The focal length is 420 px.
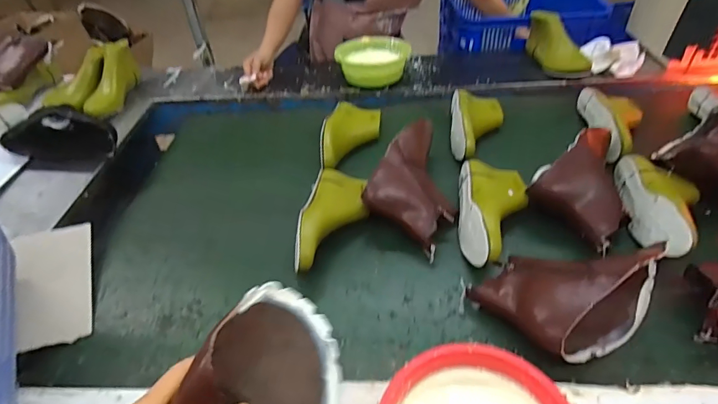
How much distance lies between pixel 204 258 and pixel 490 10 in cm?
116.1

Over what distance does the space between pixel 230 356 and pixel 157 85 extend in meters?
1.052

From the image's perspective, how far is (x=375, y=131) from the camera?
0.930 m

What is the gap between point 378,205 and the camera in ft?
2.311

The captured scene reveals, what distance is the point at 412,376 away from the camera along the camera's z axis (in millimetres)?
433

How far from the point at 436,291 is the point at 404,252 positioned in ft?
0.319

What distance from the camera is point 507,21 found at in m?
1.182

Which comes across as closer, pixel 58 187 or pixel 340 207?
pixel 340 207

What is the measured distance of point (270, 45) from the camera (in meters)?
1.123

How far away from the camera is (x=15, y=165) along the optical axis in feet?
2.947

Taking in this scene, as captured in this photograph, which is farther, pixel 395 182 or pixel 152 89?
pixel 152 89

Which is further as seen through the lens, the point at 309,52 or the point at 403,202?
the point at 309,52

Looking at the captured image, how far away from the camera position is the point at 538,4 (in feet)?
5.186

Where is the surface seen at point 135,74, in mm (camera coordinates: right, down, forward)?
(-616, -352, 1154)

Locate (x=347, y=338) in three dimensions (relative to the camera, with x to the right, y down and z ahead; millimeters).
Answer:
(-16, 190, 584)

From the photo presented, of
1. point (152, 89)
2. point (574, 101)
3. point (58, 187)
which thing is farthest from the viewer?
point (152, 89)

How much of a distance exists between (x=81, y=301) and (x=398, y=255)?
19.91 inches

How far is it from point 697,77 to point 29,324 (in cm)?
149.7

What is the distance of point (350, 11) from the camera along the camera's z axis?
1.183m

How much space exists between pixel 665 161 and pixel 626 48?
0.458 metres

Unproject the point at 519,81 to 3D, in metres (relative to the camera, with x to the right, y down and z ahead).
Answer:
(0.410, -0.307, 1.070)

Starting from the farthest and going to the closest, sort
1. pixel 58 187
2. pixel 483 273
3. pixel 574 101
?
pixel 574 101 → pixel 58 187 → pixel 483 273

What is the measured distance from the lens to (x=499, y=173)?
75.9 cm
